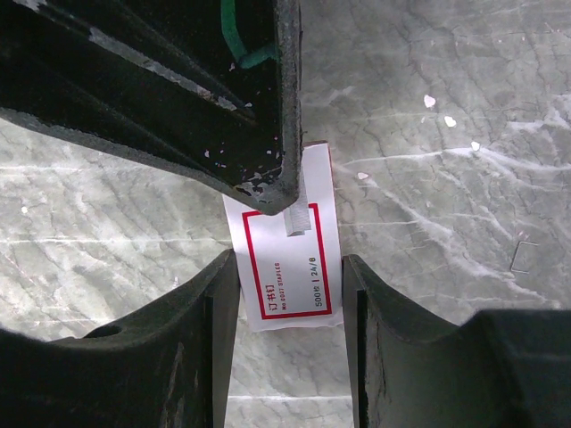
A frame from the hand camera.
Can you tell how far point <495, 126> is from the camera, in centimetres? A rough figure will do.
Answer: approximately 14 cm
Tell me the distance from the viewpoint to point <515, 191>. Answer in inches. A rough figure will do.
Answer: approximately 6 in
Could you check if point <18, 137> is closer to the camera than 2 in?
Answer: no
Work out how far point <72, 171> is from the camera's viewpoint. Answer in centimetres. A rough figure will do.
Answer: approximately 15 cm
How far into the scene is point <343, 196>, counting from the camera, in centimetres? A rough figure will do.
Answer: approximately 15 cm
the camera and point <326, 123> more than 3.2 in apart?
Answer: yes
